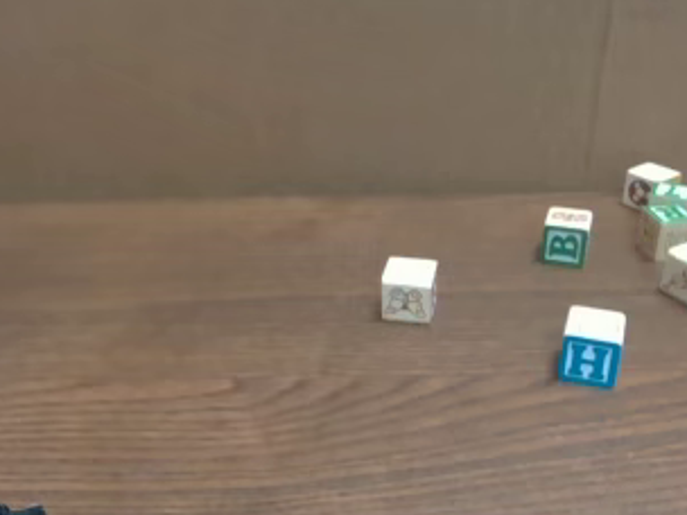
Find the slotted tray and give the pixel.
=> Not visible
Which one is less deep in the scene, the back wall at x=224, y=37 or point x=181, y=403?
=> Point x=181, y=403
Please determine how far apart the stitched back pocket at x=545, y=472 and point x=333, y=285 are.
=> Not found
